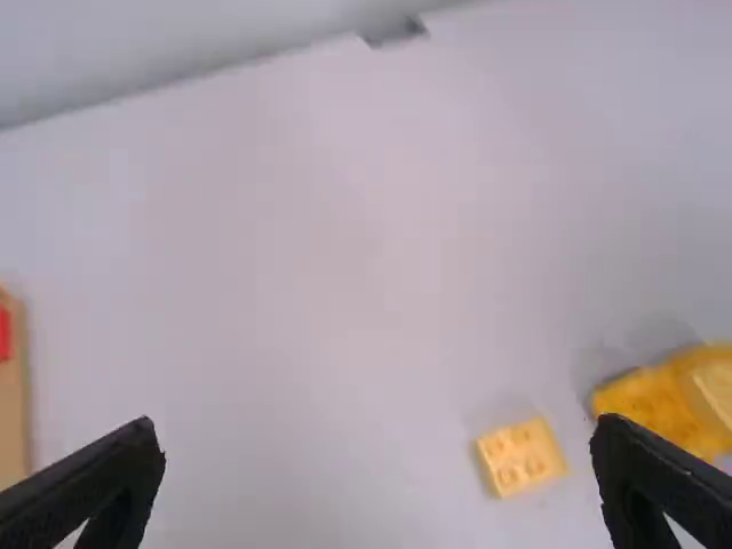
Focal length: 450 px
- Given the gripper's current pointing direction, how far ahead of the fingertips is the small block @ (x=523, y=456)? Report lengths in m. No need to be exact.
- Still 0.10 m.
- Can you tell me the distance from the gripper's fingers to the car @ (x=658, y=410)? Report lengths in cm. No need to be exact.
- Around 23 cm, I'd say.
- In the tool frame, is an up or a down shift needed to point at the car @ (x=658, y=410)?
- Move the gripper down.
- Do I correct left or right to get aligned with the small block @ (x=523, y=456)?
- Hmm, right.
